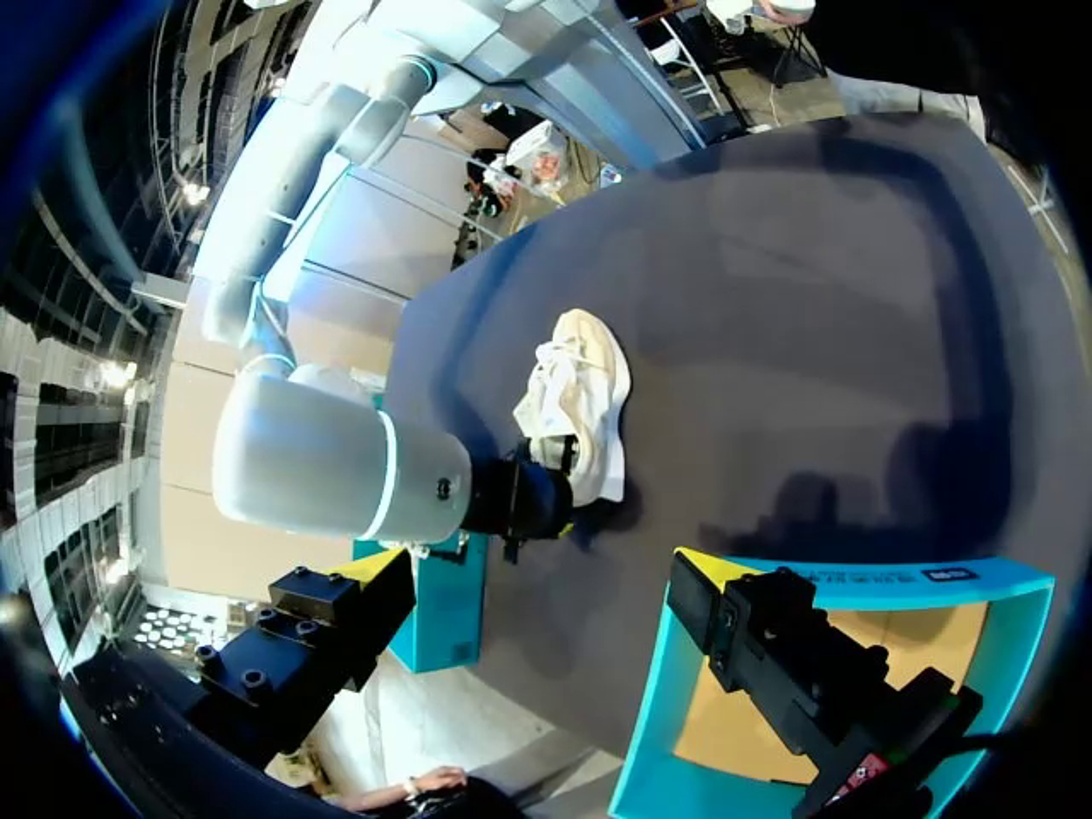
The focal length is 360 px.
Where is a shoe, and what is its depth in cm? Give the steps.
Location: (577, 384)
Edges: (519, 404), (620, 410)
Size in the image = sqrt((620 - 519)**2 + (410 - 404)**2) = 101 px
Actual size ~ 13.1 cm
Depth = focal length * actual size / size in the image = 360 * 13.1 / 101 = 46.7 cm
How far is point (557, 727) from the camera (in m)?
0.424
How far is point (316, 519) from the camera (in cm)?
18.8
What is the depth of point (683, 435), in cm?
41.7
